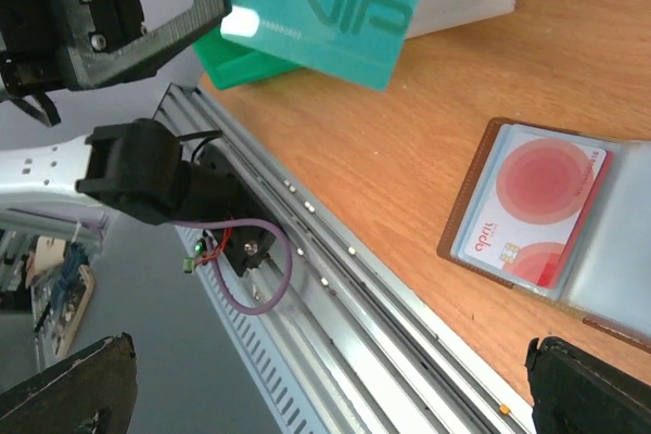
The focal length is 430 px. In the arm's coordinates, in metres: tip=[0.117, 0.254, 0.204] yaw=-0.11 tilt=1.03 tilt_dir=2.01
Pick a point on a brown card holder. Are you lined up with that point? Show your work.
Brown card holder: pixel (630, 336)
Going straight down, the gripper lands at: (567, 368)
Error right in the picture ≈ 0.035 m
Error up in the picture ≈ 0.014 m
Picture right, in the arm's axes = (cos(yaw), sin(yaw)) = (cos(-0.11), sin(-0.11)) = (0.994, -0.110)
Picture up, in the arm's axes = (-sin(yaw), cos(yaw)) = (0.110, 0.994)
Move = error right * picture right + error up * picture up = 0.035 * (0.994, -0.110) + 0.014 * (0.110, 0.994) = (0.036, 0.010) m
New position = tip + move = (0.117, 0.254) + (0.036, 0.010) = (0.153, 0.264) m
Length of the move = sqrt(0.036^2 + 0.010^2) = 0.037 m
Lined up (within 0.02 m)? 0.037 >= 0.02, so no
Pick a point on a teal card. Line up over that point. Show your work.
Teal card: pixel (329, 11)
Going straight down, the gripper lands at: (567, 368)
Error right in the picture ≈ -0.032 m
Error up in the picture ≈ 0.152 m
Picture right, in the arm's axes = (cos(yaw), sin(yaw)) = (cos(-0.11), sin(-0.11)) = (0.994, -0.110)
Picture up, in the arm's axes = (-sin(yaw), cos(yaw)) = (0.110, 0.994)
Move = error right * picture right + error up * picture up = -0.032 * (0.994, -0.110) + 0.152 * (0.110, 0.994) = (-0.015, 0.155) m
New position = tip + move = (0.117, 0.254) + (-0.015, 0.155) = (0.102, 0.409) m
Length of the move = sqrt((-0.015)^2 + 0.155^2) = 0.156 m
Lined up to begin with (within 0.02 m)? 0.156 >= 0.02, so no
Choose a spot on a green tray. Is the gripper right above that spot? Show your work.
Green tray: pixel (230, 64)
Going straight down, the gripper lands at: (567, 368)
Error right in the picture ≈ -0.276 m
Error up in the picture ≈ 0.326 m
Picture right, in the arm's axes = (cos(yaw), sin(yaw)) = (cos(-0.11), sin(-0.11)) = (0.994, -0.110)
Picture up, in the arm's axes = (-sin(yaw), cos(yaw)) = (0.110, 0.994)
Move = error right * picture right + error up * picture up = -0.276 * (0.994, -0.110) + 0.326 * (0.110, 0.994) = (-0.238, 0.354) m
New position = tip + move = (0.117, 0.254) + (-0.238, 0.354) = (-0.121, 0.608) m
Length of the move = sqrt((-0.238)^2 + 0.354^2) = 0.427 m
Lined up (within 0.02 m)? 0.427 >= 0.02, so no
